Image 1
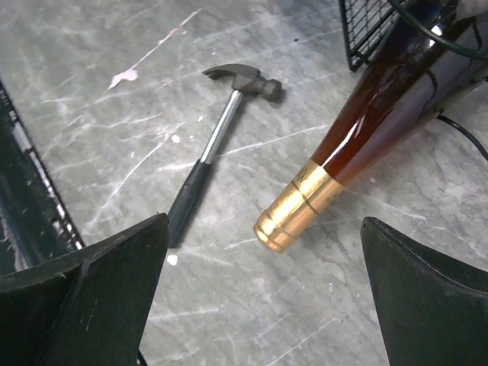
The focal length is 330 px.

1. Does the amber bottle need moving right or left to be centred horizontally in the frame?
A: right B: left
B
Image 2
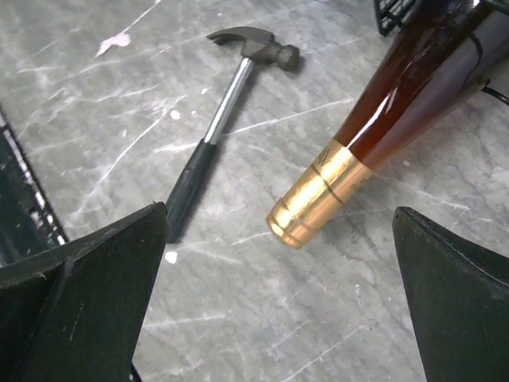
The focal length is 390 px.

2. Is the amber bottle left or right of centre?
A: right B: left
A
